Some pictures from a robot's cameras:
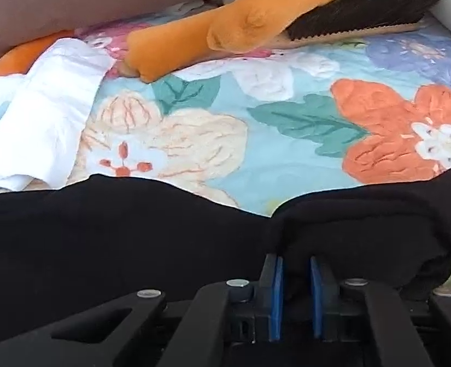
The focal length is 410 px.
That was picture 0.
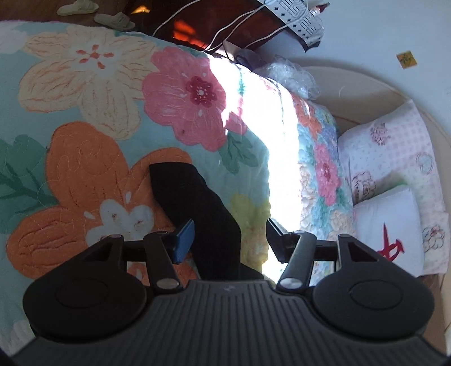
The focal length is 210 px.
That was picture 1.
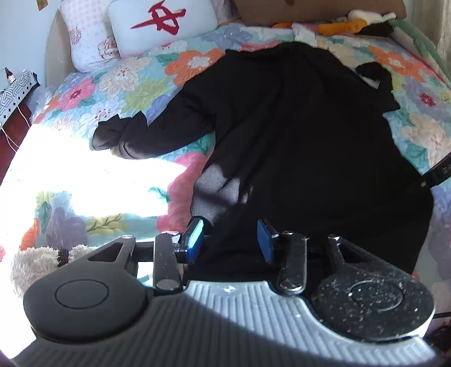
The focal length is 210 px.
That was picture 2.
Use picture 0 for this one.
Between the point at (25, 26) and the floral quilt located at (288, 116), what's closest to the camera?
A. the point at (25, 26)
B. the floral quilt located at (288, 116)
B
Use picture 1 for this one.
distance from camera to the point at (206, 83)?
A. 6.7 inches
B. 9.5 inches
B
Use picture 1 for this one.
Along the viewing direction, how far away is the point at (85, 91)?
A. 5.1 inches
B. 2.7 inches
A
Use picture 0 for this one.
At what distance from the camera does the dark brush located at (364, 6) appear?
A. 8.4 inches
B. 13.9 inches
B
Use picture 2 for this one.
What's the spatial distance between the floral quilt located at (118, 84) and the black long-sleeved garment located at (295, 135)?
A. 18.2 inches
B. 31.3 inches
A
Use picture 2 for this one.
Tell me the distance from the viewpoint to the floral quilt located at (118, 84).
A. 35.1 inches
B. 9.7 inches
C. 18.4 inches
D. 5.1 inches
C
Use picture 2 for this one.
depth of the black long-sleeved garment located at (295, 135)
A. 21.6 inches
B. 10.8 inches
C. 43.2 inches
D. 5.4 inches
B
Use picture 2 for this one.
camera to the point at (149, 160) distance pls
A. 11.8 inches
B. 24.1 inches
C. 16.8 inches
A
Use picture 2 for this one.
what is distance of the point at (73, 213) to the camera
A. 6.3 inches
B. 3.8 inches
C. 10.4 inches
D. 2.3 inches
C
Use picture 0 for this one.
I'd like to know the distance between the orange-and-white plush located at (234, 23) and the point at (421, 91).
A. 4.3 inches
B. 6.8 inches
B
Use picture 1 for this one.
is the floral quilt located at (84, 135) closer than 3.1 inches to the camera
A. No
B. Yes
A
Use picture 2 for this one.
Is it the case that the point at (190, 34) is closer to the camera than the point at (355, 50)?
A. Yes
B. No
B
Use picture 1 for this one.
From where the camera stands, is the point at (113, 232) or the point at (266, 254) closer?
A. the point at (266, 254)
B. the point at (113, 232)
B
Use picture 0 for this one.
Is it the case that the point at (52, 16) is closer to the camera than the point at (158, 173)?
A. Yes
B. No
B
